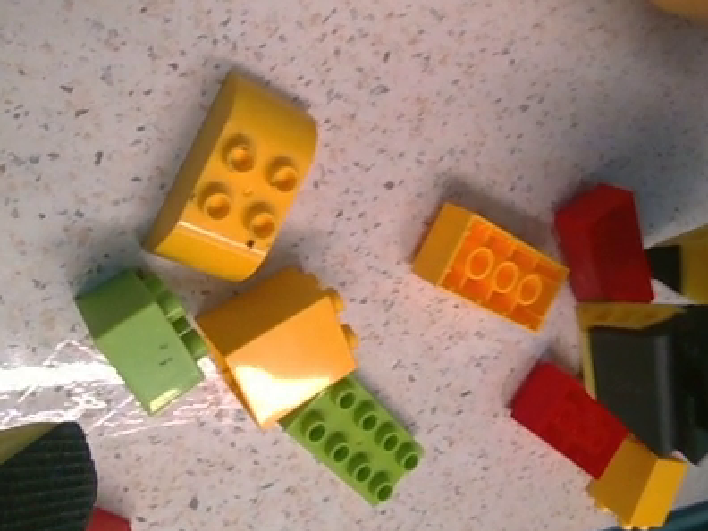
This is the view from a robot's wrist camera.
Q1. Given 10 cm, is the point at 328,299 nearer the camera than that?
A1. no

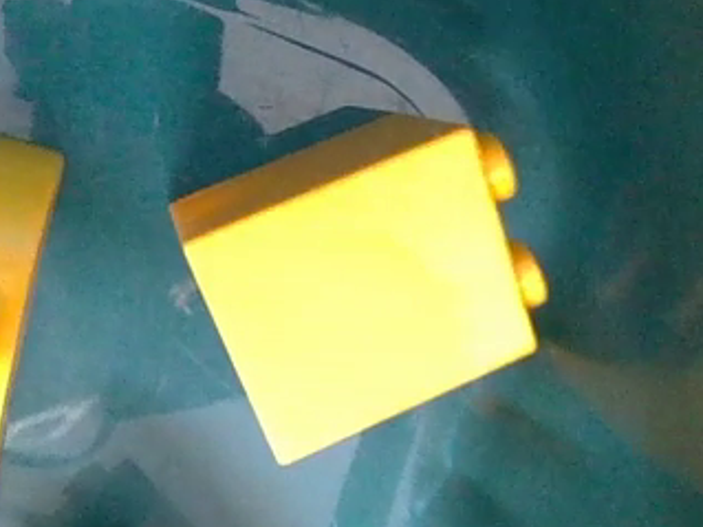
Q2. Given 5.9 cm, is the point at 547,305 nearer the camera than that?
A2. no

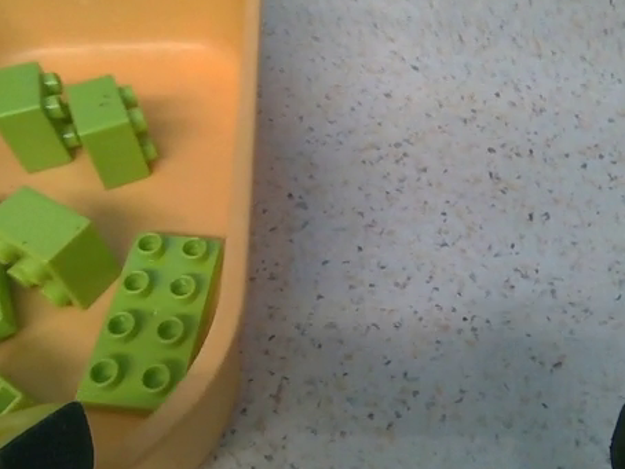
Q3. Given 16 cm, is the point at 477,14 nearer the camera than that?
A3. no

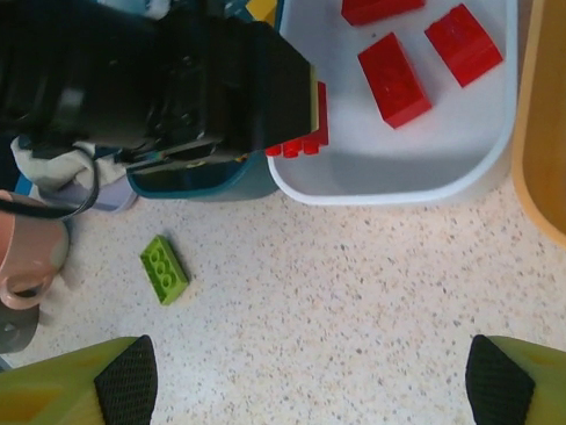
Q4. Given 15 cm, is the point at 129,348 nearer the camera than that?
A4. yes

